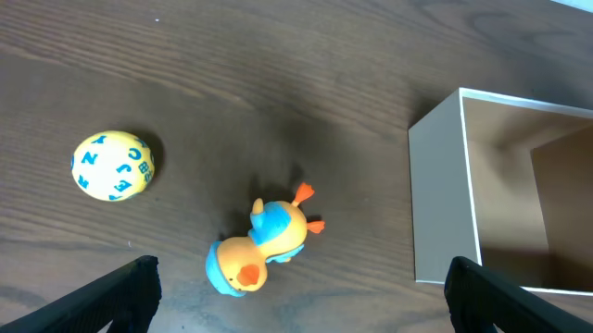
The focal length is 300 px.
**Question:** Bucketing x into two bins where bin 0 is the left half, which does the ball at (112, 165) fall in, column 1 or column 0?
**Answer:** column 0

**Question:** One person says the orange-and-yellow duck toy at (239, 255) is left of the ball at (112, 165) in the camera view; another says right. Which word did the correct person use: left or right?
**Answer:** right

